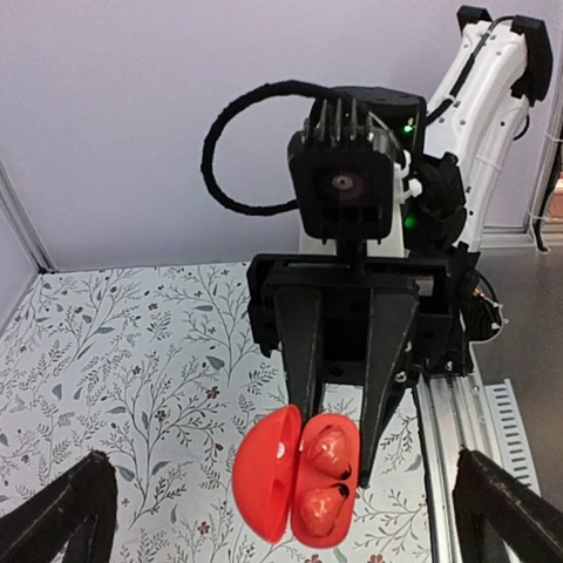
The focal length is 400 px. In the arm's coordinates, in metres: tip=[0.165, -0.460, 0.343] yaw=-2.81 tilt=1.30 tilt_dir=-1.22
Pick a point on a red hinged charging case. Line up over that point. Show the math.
Red hinged charging case: pixel (289, 472)
Spot straight below the gripper: (293, 506)
Offset right in the picture ~ -0.001 m
Offset up in the picture ~ 0.012 m
Picture right, in the arm's axes = (cos(yaw), sin(yaw)) = (cos(-2.81), sin(-2.81)) = (-0.946, -0.326)
Picture up, in the arm's axes = (-sin(yaw), cos(yaw)) = (0.326, -0.946)
Move = offset right * picture right + offset up * picture up = -0.001 * (-0.946, -0.326) + 0.012 * (0.326, -0.946) = (0.005, -0.011) m
Goal = tip + move = (0.165, -0.460) + (0.005, -0.011) = (0.170, -0.471) m
Length of the move = sqrt(0.005**2 + (-0.011)**2) = 0.012 m
Lined up before the move (within 0.02 m)? 0.012 < 0.02, so yes
